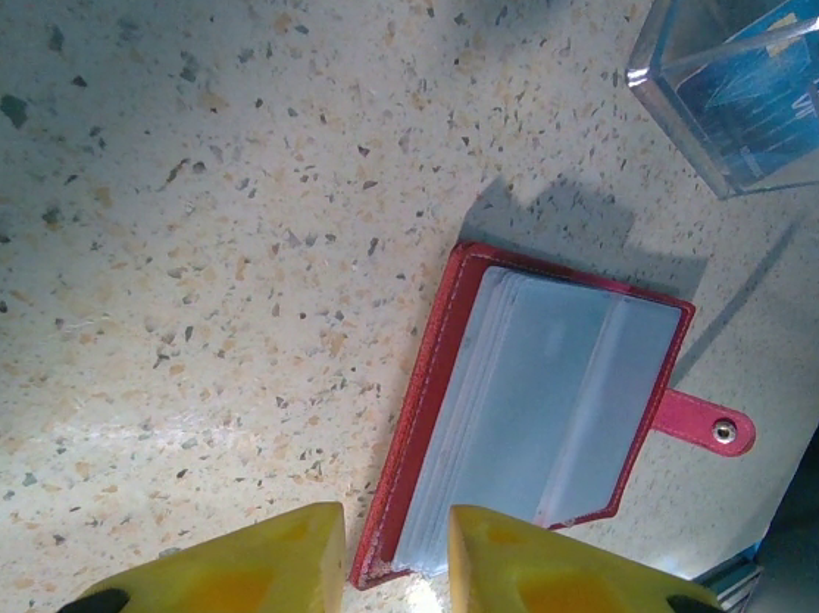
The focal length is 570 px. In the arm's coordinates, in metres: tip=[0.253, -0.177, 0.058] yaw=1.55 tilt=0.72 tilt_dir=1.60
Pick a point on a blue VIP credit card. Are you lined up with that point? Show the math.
Blue VIP credit card: pixel (749, 105)
Going straight down, the gripper lands at: (252, 408)
Gap right in the image ≈ 0.177 m
Gap up in the image ≈ 0.056 m
Image right, in the arm's axes = (cos(yaw), sin(yaw)) = (cos(1.55), sin(1.55)) = (0.021, 1.000)
Image up, in the arm's axes = (-sin(yaw), cos(yaw)) = (-1.000, 0.021)
Move = gap right * image right + gap up * image up = 0.177 * (0.021, 1.000) + 0.056 * (-1.000, 0.021) = (-0.052, 0.178) m
Goal = tip + move = (0.253, -0.177) + (-0.052, 0.178) = (0.201, 0.001) m
Length of the move = sqrt((-0.052)^2 + 0.178^2) = 0.185 m
Lined up (within 0.02 m)? 0.185 >= 0.02, so no
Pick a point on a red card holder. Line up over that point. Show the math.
Red card holder: pixel (684, 416)
Going straight down, the gripper lands at: (252, 408)
Gap right in the image ≈ 0.202 m
Gap up in the image ≈ -0.082 m
Image right, in the arm's axes = (cos(yaw), sin(yaw)) = (cos(1.55), sin(1.55)) = (0.021, 1.000)
Image up, in the arm's axes = (-sin(yaw), cos(yaw)) = (-1.000, 0.021)
Move = gap right * image right + gap up * image up = 0.202 * (0.021, 1.000) + (-0.082) * (-1.000, 0.021) = (0.086, 0.200) m
Goal = tip + move = (0.253, -0.177) + (0.086, 0.200) = (0.339, 0.023) m
Length of the move = sqrt(0.086^2 + 0.200^2) = 0.218 m
Lined up before moving (within 0.02 m)? 0.218 >= 0.02, so no
